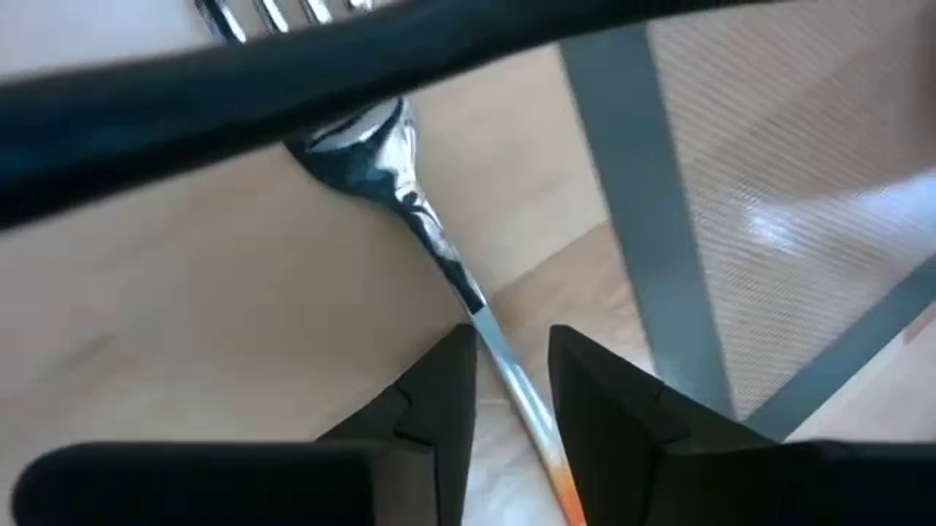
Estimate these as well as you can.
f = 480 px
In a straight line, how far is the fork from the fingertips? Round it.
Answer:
6 centimetres.
